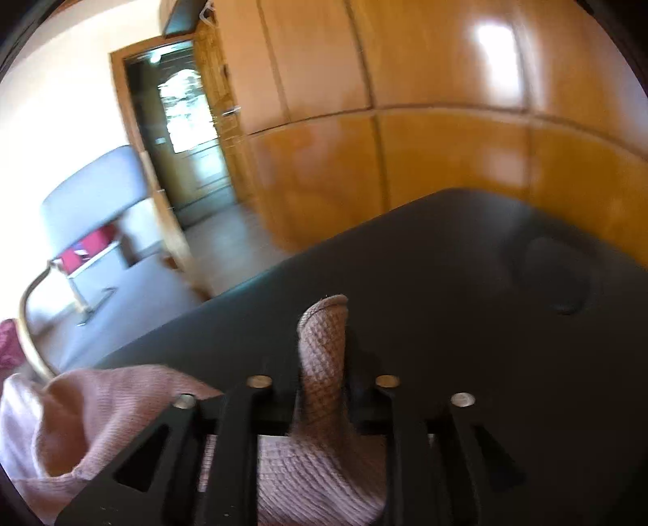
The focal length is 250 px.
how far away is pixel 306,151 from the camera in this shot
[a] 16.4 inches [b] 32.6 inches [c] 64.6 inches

b

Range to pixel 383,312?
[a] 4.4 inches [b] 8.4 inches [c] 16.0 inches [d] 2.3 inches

b

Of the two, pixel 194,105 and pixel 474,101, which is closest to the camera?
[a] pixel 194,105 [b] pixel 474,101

b

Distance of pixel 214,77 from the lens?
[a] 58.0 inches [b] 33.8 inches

a

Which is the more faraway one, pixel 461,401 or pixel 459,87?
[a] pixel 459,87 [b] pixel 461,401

a

